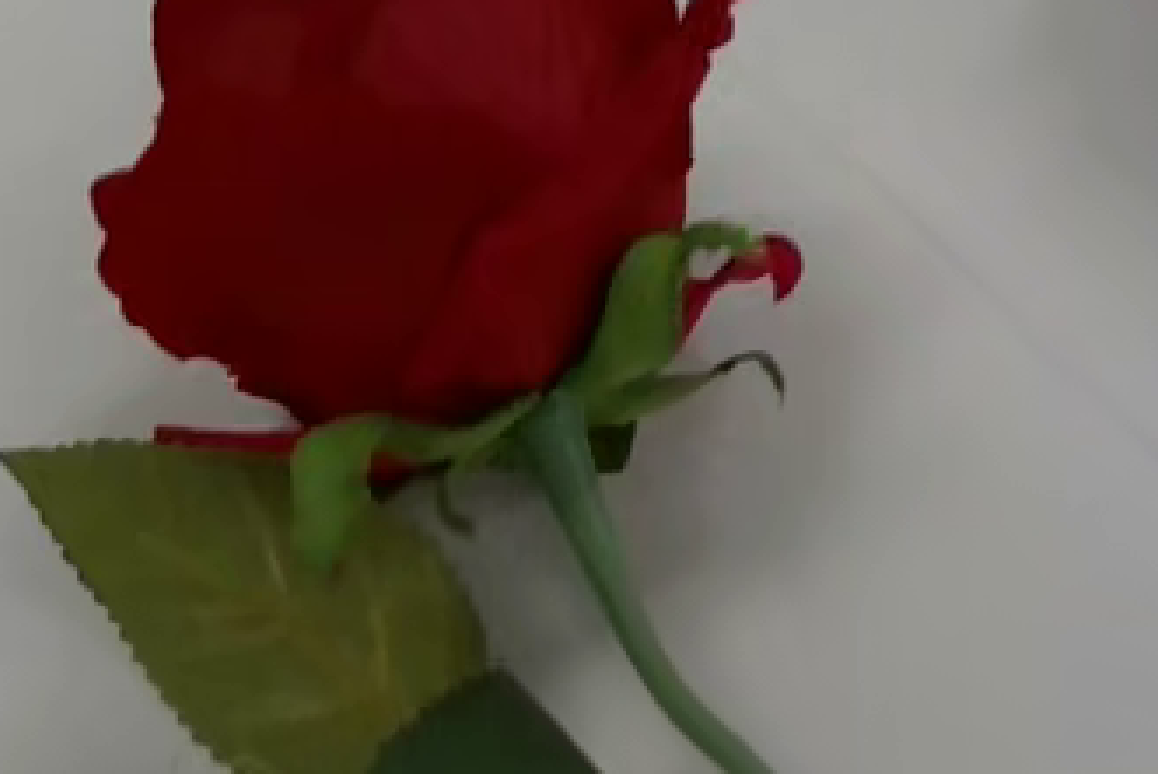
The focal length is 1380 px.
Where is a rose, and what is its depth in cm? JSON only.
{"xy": [439, 148], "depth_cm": 14.3}
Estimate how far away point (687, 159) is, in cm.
15.9
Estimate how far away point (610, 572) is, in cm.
17.5
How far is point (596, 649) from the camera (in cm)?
19.6
